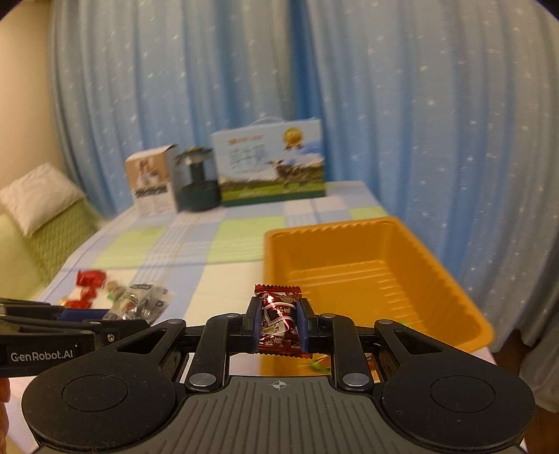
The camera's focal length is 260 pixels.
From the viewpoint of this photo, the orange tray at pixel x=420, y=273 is 30.1 cm away.
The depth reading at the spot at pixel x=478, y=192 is 72.6 cm.
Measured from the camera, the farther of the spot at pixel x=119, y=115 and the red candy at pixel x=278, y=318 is the spot at pixel x=119, y=115.
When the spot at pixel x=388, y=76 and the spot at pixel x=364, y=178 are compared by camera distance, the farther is the spot at pixel x=364, y=178.
